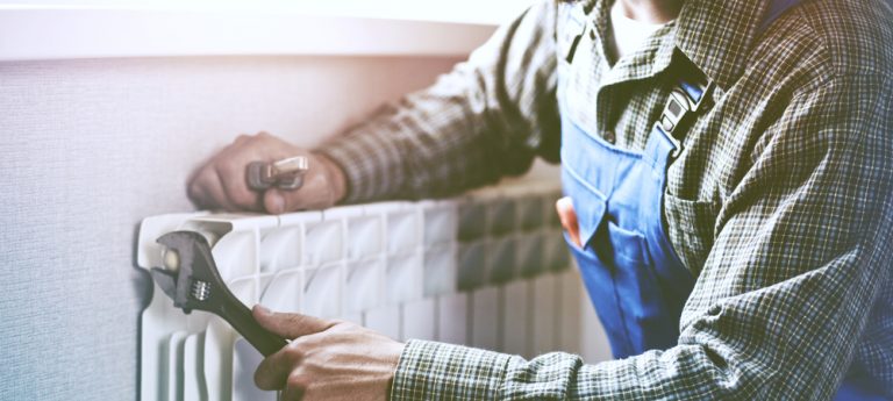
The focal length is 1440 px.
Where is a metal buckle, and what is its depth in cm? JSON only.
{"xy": [680, 111], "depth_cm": 114.1}
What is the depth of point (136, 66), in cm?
117.8
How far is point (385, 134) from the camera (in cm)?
138.2
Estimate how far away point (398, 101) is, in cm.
144.2
